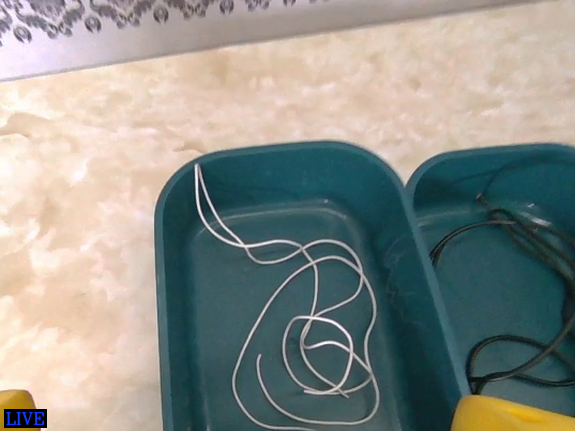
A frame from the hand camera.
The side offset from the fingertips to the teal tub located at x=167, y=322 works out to 0.044 meters left.
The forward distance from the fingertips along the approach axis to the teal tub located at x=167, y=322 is 0.131 meters.
